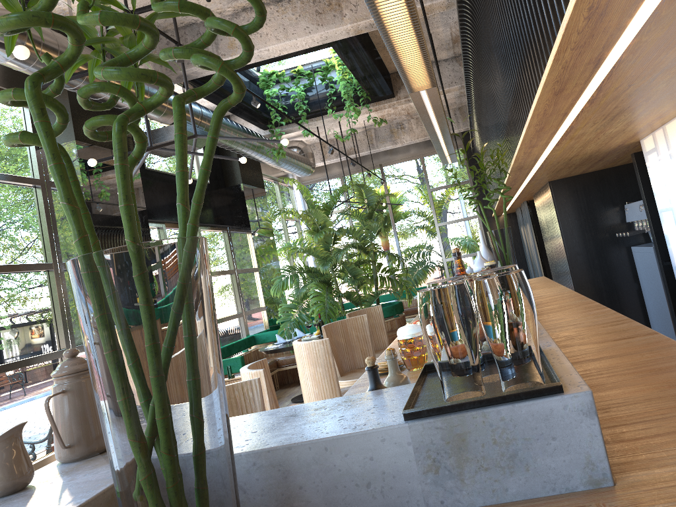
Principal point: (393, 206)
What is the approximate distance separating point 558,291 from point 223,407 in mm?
3431

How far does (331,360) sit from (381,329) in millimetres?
2061

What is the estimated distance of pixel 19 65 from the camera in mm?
4400

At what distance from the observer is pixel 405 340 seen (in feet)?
7.39

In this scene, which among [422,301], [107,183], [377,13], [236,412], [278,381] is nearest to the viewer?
[422,301]

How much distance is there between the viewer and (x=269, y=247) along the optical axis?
10.2 m

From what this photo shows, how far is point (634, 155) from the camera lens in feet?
18.5

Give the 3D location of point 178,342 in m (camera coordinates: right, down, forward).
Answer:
(-0.30, 0.19, 0.82)

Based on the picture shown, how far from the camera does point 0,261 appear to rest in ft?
16.4

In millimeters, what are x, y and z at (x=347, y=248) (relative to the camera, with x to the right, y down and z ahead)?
(-731, 662, 9253)

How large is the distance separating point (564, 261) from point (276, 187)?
286 inches

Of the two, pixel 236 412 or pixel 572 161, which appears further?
pixel 572 161

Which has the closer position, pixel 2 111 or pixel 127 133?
pixel 127 133

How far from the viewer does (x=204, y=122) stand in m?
7.04

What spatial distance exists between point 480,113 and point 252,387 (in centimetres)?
630

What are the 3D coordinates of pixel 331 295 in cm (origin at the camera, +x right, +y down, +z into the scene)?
(-101, 142, 940)

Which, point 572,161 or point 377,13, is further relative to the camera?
point 572,161

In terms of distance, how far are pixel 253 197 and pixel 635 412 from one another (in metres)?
9.17

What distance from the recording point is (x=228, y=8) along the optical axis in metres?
6.15

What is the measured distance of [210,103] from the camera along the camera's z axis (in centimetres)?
897

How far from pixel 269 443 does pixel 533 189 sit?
22.1 ft

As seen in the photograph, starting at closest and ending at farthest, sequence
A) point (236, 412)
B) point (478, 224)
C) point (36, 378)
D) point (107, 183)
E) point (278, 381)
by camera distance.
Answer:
1. point (236, 412)
2. point (36, 378)
3. point (107, 183)
4. point (278, 381)
5. point (478, 224)

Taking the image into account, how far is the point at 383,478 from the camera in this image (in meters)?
0.99
